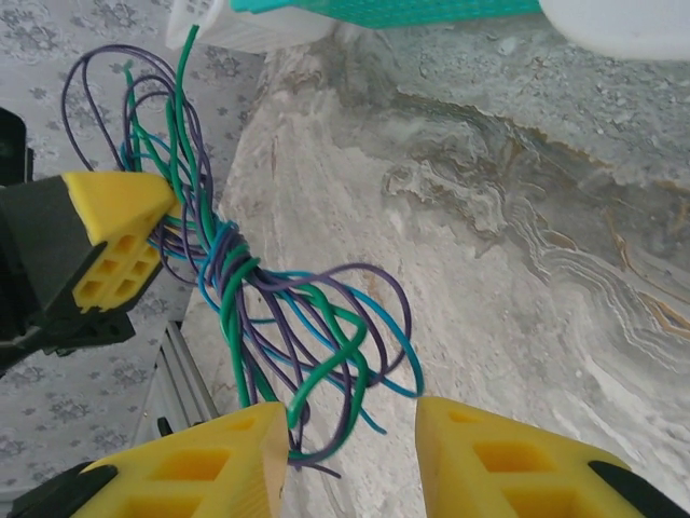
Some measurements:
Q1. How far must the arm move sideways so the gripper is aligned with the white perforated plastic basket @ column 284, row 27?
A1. left: 2.0 inches

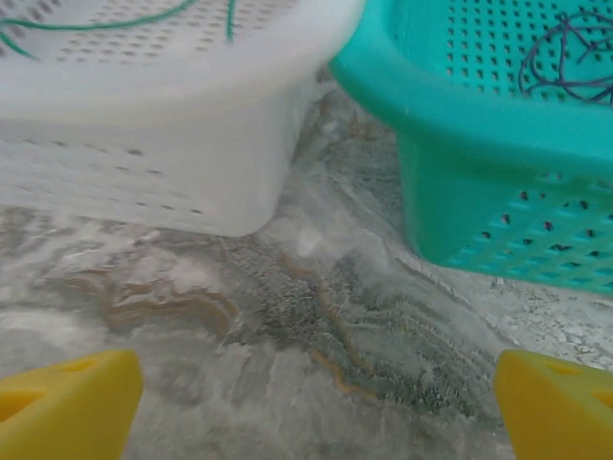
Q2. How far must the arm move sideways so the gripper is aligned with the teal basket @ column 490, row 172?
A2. right: 1.4 inches

